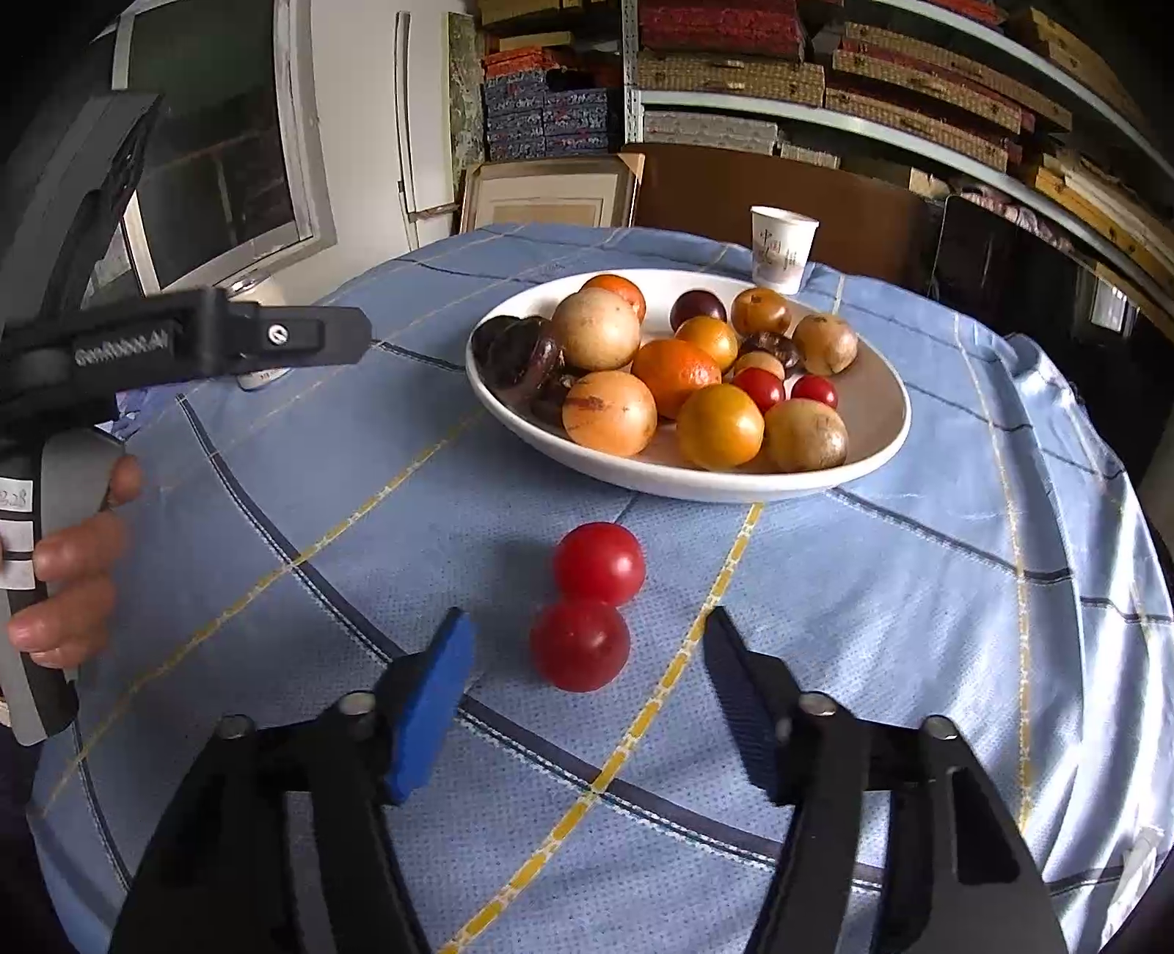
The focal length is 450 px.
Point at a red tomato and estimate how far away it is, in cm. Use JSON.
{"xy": [580, 641], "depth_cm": 12.3}
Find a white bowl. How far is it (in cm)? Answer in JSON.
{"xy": [874, 398], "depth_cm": 22.2}
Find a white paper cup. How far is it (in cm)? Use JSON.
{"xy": [784, 236], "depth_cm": 36.2}
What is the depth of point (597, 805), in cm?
11.2
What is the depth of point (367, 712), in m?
0.069
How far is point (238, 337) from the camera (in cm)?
7.8
